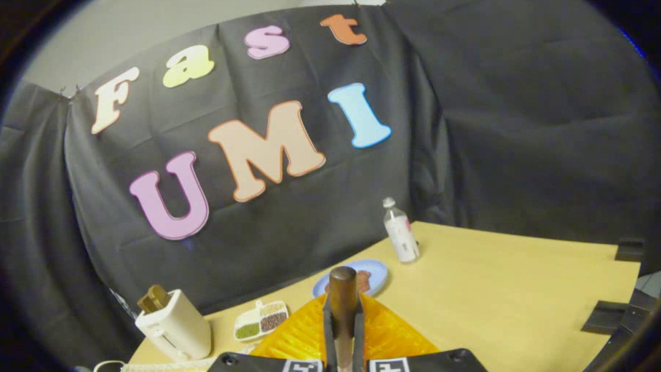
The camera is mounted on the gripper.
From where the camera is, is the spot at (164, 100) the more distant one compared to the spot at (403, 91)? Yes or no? no
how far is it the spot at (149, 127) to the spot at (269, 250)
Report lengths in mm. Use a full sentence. The real-world distance between the spot at (149, 127) and the spot at (269, 250) is approximately 776 mm.
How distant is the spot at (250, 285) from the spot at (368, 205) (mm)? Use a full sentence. The estimated distance from the spot at (250, 285) to the spot at (368, 205) is 610 mm.
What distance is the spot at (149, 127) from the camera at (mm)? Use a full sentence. From where the picture was taken, the spot at (149, 127) is about 744 mm away.
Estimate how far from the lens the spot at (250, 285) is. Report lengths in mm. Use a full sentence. From the viewpoint of this photo, the spot at (250, 285) is 813 mm away.
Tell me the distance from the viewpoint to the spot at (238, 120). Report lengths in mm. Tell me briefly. The camera depth at the spot at (238, 120) is 878 mm.
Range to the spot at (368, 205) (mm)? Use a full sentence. The distance from the camera to the spot at (368, 205) comes out to 976 mm.
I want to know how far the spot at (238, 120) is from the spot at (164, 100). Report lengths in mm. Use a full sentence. The 3D distance between the spot at (238, 120) and the spot at (164, 100) comes to 385 mm.
